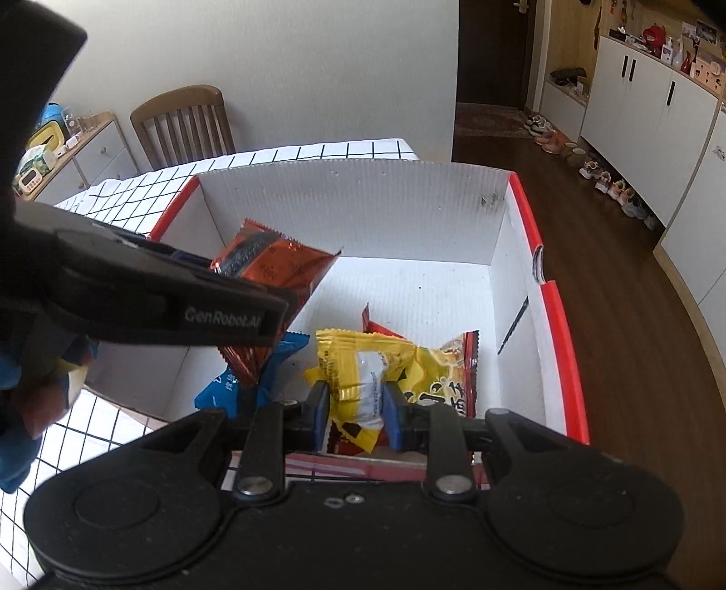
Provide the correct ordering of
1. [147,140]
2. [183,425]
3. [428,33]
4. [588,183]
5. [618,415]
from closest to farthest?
[183,425], [428,33], [618,415], [147,140], [588,183]

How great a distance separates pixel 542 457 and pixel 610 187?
223.2 cm

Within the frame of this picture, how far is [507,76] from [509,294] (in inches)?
112.67

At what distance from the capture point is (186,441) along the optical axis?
0.07 metres

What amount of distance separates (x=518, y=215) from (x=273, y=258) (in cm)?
16.7

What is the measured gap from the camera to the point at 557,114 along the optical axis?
191.5 centimetres

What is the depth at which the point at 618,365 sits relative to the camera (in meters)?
0.97

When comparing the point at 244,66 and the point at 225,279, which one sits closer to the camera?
the point at 225,279

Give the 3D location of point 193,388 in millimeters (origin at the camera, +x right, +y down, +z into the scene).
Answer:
(-137, 66, 256)

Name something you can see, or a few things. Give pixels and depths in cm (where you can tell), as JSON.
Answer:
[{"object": "blue packet", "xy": [232, 386]}, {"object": "yellow snack packet", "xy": [386, 368], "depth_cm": 14.8}, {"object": "brown Oreo packet", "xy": [277, 268], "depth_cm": 18.8}, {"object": "red packet", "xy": [377, 327]}, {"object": "wooden chair", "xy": [182, 123], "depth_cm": 98.3}]

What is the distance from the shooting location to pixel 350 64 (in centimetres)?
89.5

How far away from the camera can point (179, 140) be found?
1.04m

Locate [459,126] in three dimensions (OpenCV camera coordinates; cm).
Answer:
(73.4, -130.6, 208.2)

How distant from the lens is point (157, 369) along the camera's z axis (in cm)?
23.4

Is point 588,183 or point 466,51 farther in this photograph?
point 466,51

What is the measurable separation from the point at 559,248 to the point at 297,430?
1.60 meters

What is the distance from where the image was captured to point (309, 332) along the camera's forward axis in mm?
282

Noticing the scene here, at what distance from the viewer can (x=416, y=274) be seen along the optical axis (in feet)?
1.01
